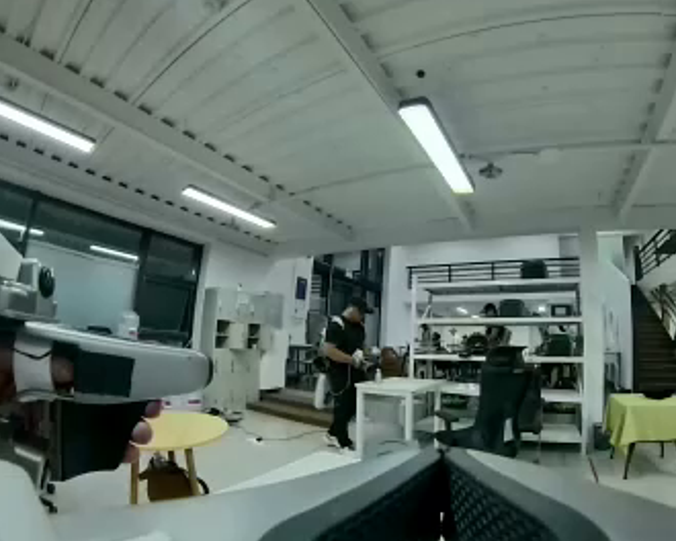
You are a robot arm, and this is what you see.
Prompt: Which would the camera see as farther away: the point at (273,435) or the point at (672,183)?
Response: the point at (273,435)

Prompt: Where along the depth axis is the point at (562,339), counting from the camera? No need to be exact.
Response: 2.6 m

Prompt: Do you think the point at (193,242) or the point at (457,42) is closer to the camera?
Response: the point at (457,42)

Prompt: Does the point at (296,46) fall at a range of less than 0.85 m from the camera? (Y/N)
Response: N

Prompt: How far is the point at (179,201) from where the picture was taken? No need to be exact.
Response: 4.7 m

